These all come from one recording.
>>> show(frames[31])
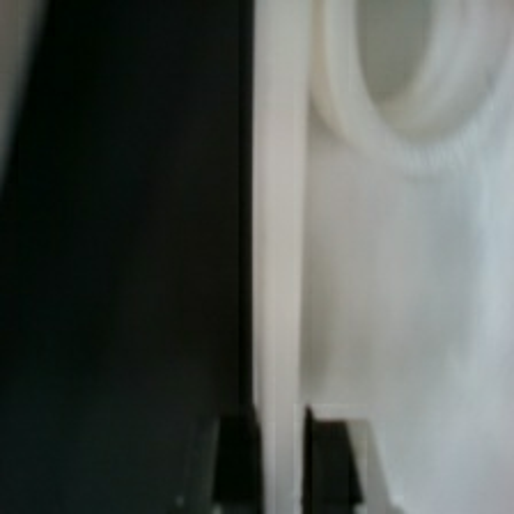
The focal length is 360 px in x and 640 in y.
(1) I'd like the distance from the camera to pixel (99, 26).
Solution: Maybe 9.4 cm.
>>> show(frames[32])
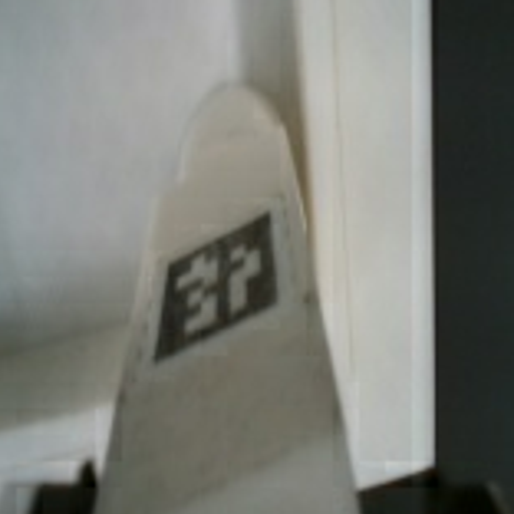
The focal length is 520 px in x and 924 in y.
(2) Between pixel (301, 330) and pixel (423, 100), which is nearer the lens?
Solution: That would be pixel (301, 330).
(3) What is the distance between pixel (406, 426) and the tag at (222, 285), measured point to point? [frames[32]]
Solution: Around 7.5 cm.
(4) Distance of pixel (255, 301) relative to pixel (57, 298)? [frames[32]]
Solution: 9.8 cm
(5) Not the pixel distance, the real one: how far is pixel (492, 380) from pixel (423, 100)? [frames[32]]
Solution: It comes to 7.5 cm.
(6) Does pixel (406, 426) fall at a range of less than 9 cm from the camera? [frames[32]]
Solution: no
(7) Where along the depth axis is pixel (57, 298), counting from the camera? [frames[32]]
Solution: Close to 15.9 cm.
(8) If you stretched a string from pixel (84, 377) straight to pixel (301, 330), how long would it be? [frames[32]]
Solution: It's about 9.3 cm.
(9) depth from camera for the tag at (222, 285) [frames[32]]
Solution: Looks like 8.9 cm.
